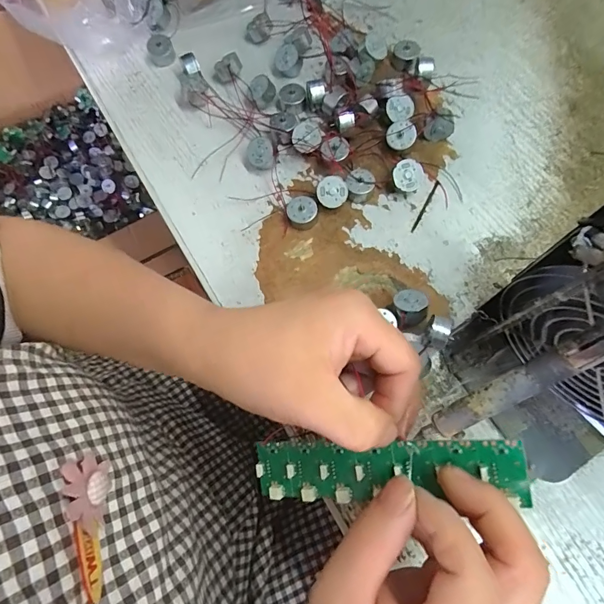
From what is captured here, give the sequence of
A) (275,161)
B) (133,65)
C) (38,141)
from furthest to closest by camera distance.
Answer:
(38,141) → (133,65) → (275,161)

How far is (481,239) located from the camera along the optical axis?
29.3 centimetres

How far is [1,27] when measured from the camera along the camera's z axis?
2.153 ft

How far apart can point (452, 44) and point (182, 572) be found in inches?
18.52

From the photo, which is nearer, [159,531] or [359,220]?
[159,531]

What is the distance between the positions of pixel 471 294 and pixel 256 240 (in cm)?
16.9

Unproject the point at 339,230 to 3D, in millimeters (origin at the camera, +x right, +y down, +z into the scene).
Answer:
(30, -57, 302)

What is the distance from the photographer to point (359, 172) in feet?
0.982

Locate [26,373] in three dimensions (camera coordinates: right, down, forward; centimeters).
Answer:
(-14.6, 3.8, 20.2)

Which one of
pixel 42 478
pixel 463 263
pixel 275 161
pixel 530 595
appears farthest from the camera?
pixel 275 161

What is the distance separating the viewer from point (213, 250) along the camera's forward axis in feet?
0.994

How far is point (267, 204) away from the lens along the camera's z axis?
1.031 feet

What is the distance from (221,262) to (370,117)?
0.176 m

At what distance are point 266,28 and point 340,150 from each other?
16.4 centimetres

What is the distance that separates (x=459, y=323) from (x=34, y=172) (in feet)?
2.515

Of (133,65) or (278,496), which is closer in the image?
(278,496)

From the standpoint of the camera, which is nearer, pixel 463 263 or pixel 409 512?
pixel 409 512

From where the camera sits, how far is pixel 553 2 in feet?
1.202

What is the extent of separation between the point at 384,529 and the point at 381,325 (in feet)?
0.288

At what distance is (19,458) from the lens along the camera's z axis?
17.4 cm

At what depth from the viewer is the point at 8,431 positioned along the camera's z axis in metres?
0.179

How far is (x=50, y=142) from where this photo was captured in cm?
69.8

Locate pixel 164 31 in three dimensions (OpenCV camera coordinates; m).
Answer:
(-0.132, -0.259, 0.365)
